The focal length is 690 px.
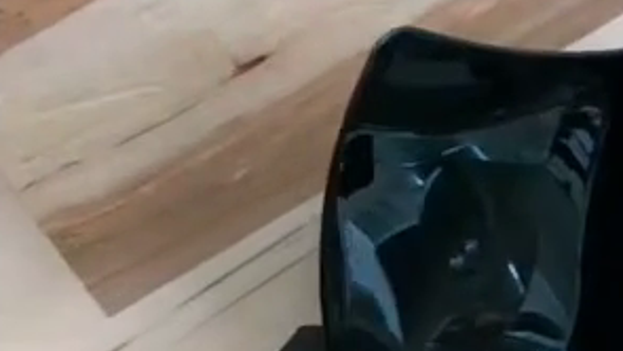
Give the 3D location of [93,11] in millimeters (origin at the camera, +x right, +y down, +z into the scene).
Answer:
(-30, -23, 96)

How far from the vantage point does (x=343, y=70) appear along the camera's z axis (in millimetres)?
111

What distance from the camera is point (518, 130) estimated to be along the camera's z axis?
107 mm

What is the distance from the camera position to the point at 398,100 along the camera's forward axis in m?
0.105

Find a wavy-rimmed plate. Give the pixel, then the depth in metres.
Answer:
[613, 239], 0.114 metres

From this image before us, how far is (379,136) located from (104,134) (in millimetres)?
41

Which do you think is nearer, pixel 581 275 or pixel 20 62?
pixel 20 62

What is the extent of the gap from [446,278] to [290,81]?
39mm

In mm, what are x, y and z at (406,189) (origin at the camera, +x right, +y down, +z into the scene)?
(14, 2, 105)

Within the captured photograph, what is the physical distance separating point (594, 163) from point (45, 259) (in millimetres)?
88

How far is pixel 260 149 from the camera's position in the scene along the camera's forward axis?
0.110m

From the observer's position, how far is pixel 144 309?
112 millimetres

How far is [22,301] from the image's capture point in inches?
4.11

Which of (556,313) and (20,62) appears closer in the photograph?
(20,62)

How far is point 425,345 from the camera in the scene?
0.108 metres

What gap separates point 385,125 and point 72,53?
0.046 m

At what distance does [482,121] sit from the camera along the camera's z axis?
106mm
